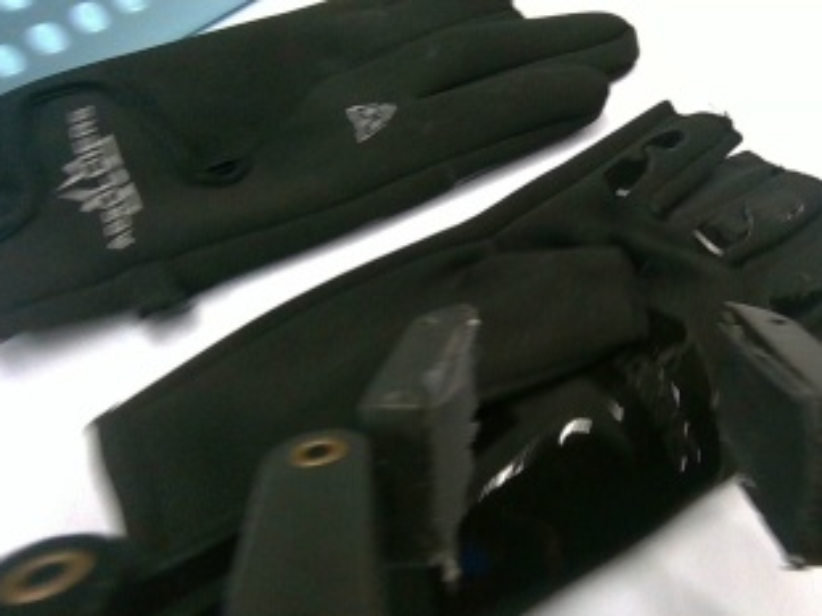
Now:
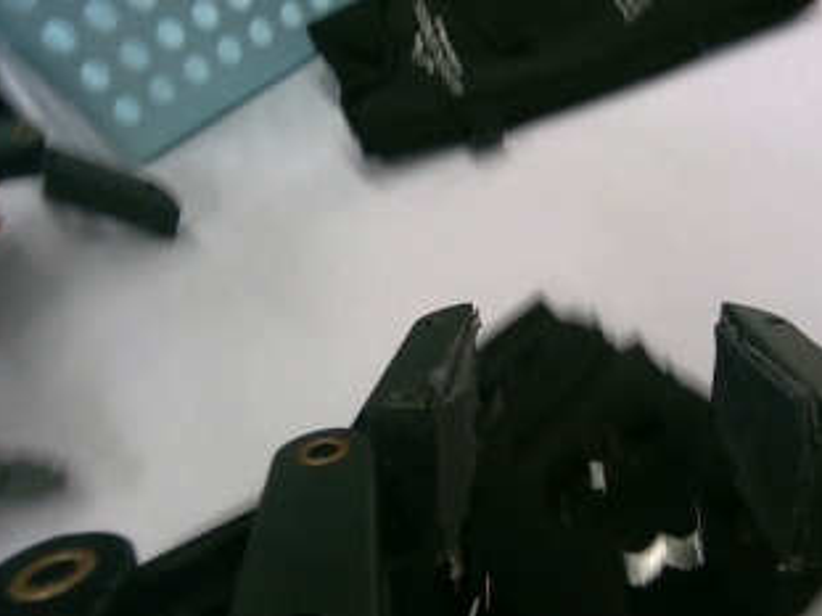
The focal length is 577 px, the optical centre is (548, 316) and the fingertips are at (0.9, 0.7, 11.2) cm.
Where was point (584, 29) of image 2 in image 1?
[312, 151]
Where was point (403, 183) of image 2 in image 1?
[50, 363]
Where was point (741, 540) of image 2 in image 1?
out of view
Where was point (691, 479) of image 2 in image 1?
out of view
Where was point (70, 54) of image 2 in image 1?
out of view
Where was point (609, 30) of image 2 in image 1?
[342, 153]
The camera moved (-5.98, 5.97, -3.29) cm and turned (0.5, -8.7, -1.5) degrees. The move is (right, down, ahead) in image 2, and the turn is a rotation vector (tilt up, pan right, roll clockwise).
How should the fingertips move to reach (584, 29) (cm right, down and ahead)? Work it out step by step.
Same point in image 1: (312, 151)
Lens distortion: small
With the camera's turn undone = (312, 151) rotated by (-0.5, 8.7, 1.5) degrees = (413, 159)
Shift in x = 413 - 584 = -171 px
Pixels from centre = 413 - 548 = -135 px
Depth = (focal length · move right - pixels from centre · move ahead) / shift = (577 · (-5.98) - (-135) · (-3.29)) / (-171) = (-3450.46 - 444.15) / (-171) = -3894.61 / (-171) = 22.8 cm
Right of the camera = (x - centre x) · depth / focal length = (584 - 548) · 22.8 / 577 = 1.4 cm
Down from the camera = (y - centre y) · depth / focal length = (29 - 316) · 22.8 / 577 = -11.3 cm
Offset = (right, down, depth) - fingertips = (1.4, -11.3, 22.8) - (0.9, 0.7, 11.2) = (0.5, -12.0, 11.6) cm
Between the fingers? no
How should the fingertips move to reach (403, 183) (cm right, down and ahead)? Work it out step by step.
Same point in image 1: (50, 363)
Lens distortion: small
With the camera's turn undone = (50, 363) rotated by (-0.5, 8.7, 1.5) degrees = (185, 352)
Shift in x = 185 - 403 = -218 px
Pixels from centre = 185 - 548 = -363 px
Depth = (focal length · move right - pixels from centre · move ahead) / shift = (577 · (-5.98) - (-363) · (-3.29)) / (-218) = (-3450.46 - 1194.27) / (-218) = -4644.73 / (-218) = 21.3 cm
Right of the camera = (x - centre x) · depth / focal length = (403 - 548) · 21.3 / 577 = -5.4 cm
Down from the camera = (y - centre y) · depth / focal length = (183 - 316) · 21.3 / 577 = -4.9 cm
Offset = (right, down, depth) - fingertips = (-5.4, -4.9, 21.3) - (0.9, 0.7, 11.2) = (-6.3, -5.6, 10.1) cm
Between the fingers? no
